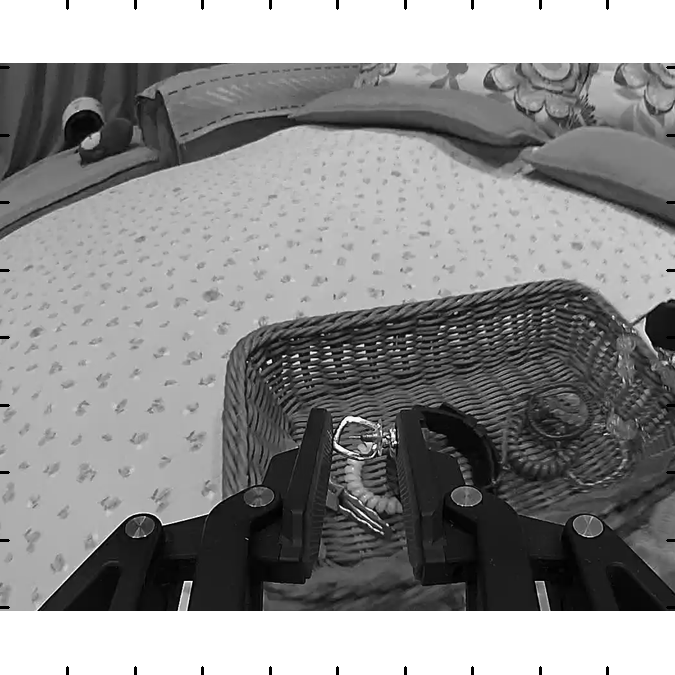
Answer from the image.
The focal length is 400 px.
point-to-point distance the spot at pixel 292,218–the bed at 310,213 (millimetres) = 28
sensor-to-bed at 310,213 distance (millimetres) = 550
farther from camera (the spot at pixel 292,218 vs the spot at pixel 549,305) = spot at pixel 292,218
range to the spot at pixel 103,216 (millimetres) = 621
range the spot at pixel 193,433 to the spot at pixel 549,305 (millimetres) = 291
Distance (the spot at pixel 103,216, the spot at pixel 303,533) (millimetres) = 744
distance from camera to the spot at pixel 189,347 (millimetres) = 345
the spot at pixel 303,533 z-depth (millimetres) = 73
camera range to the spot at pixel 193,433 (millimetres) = 271
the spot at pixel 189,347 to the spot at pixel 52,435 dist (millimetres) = 153
